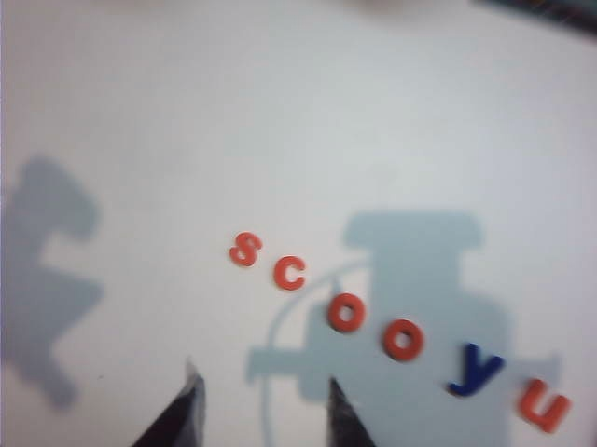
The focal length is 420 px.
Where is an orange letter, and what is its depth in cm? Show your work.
Position in the image: (247, 242)
Endpoints: (237, 264), (252, 234)
Apparent span = √((252 − 237)² + (264 − 234)²) = 34 px
Real span ≈ 2.5 cm
Depth = focal length × real span ÷ apparent span = 420 × 2.5 ÷ 34 = 30.9 cm
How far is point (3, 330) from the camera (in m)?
0.331
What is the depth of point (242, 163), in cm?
33.5
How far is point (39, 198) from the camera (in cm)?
35.6
